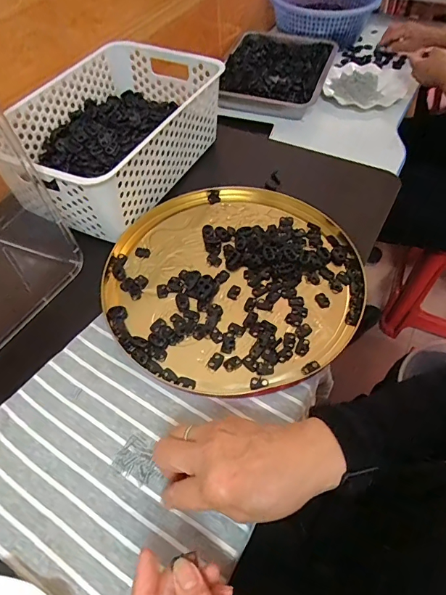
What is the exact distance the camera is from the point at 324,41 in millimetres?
1017

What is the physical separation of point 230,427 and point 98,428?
0.469 feet

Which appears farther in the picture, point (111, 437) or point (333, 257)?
point (333, 257)

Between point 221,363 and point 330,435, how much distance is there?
140 mm

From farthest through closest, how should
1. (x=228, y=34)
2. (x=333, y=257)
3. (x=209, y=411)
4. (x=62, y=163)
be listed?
(x=228, y=34)
(x=62, y=163)
(x=333, y=257)
(x=209, y=411)

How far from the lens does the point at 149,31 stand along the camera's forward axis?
2.729 feet

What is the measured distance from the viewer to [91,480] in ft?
1.179

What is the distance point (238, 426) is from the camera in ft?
1.064

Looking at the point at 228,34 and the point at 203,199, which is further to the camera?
the point at 228,34

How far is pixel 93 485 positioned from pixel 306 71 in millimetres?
976

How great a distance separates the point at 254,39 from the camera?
1.019 meters

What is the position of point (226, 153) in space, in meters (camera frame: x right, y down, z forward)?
(0.006, -0.251, 0.723)

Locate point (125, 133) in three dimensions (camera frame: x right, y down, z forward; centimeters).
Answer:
(-14.2, -23.9, 60.2)

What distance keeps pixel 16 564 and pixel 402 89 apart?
1071 mm

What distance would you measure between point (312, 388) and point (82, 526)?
0.239 m

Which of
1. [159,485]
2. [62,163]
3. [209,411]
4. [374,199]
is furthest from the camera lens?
[374,199]

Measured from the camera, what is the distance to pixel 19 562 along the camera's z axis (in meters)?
0.322

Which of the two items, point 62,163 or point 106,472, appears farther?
point 62,163

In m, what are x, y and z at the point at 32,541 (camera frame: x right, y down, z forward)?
(-0.153, 0.197, 0.332)

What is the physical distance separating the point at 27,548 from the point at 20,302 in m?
0.356

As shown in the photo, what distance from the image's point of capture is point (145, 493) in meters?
0.353

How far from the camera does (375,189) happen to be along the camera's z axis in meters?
0.661

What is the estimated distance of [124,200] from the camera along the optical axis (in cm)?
49.6
